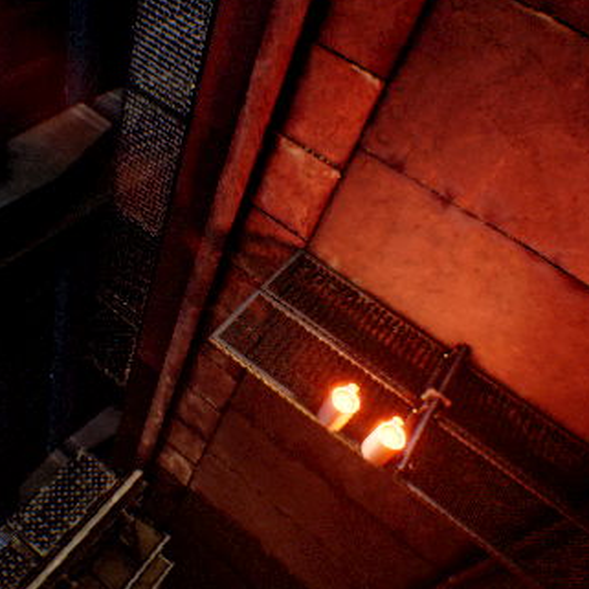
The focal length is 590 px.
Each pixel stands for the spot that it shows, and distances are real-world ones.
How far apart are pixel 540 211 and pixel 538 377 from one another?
7.04ft

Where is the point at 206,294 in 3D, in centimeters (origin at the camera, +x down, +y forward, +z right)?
(-1, 937, -147)

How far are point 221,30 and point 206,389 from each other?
21.6ft

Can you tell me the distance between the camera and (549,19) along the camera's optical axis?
5293mm

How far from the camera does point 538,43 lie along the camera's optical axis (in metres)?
5.43

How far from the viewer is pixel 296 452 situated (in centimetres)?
1083

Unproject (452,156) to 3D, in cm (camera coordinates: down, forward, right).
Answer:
(-146, 638, 162)

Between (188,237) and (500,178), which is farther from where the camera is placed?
(188,237)

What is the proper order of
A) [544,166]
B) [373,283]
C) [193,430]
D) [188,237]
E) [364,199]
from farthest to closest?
[193,430]
[188,237]
[373,283]
[364,199]
[544,166]

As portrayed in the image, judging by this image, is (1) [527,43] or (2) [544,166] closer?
(1) [527,43]

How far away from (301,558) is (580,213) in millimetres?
9753

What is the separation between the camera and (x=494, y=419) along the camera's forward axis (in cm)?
731

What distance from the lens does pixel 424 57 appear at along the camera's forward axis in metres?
5.96

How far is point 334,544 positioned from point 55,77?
15111 millimetres

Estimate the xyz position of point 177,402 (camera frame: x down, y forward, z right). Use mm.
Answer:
(2241, 12040, -2496)

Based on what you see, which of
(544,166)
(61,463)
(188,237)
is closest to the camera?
(544,166)

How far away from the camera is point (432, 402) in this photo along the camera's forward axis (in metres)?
6.82

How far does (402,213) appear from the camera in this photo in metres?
7.06

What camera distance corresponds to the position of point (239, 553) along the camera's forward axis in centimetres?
1445

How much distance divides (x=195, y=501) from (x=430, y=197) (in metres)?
10.4

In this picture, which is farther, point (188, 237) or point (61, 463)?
point (61, 463)

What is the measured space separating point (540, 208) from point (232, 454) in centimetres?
806

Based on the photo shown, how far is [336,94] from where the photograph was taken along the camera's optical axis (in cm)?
658
